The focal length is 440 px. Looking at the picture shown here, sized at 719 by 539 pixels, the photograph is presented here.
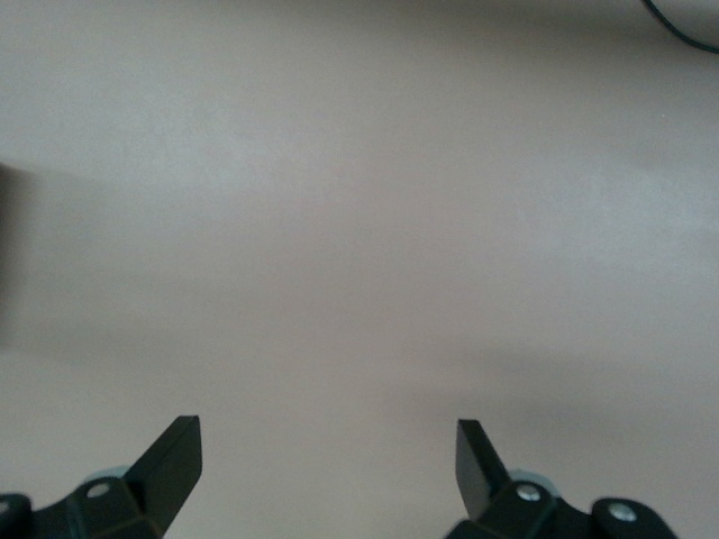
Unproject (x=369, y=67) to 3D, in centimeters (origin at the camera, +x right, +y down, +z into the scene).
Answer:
(0.8, -25.6, 54.5)

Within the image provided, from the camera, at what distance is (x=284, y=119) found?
55.2 centimetres

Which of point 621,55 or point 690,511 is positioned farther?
point 690,511

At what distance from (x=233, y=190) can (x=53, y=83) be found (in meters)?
0.268

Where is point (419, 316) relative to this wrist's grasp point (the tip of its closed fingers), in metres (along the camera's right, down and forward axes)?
(0.085, -0.001, 0.404)

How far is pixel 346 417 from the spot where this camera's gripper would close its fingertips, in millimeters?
437

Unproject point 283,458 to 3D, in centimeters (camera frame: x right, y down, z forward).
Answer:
(-10.6, 25.4, 58.6)

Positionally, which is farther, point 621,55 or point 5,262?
point 5,262

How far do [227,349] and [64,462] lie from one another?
28.2 cm

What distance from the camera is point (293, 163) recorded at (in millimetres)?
556

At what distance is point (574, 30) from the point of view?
0.536 meters

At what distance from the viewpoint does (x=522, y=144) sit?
549mm

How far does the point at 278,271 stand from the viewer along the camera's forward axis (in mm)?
567

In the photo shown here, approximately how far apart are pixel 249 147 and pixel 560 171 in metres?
0.397

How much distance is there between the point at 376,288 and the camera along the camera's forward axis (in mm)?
566

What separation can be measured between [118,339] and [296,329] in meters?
0.241

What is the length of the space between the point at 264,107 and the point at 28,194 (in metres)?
0.333

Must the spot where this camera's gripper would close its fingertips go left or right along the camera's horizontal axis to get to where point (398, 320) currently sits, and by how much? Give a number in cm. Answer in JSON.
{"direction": "right", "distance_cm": 5.8}

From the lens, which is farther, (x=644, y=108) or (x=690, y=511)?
(x=690, y=511)

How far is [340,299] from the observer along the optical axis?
56.8 centimetres

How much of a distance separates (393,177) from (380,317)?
0.180m

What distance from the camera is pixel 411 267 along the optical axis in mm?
563

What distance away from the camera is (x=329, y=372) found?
22.66 inches

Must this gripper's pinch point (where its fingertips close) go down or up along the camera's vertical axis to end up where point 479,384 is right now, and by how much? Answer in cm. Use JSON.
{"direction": "down", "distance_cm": 9.0}

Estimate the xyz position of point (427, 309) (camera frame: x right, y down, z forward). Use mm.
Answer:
(85, 50, 567)
